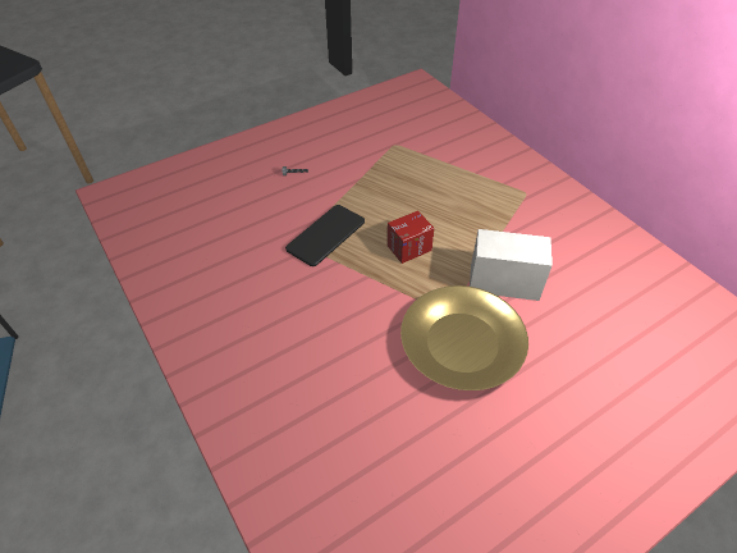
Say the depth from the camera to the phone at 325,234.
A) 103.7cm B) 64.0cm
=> A
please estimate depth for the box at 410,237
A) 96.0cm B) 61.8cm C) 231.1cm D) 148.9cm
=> A
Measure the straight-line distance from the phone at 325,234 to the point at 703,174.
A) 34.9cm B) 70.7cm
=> B
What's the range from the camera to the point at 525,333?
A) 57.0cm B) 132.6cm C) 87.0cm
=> C
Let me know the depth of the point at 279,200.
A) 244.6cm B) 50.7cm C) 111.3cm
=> C
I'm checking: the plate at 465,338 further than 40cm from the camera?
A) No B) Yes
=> B
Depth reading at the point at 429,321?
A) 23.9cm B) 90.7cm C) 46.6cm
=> B
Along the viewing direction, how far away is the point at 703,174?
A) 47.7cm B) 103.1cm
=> B
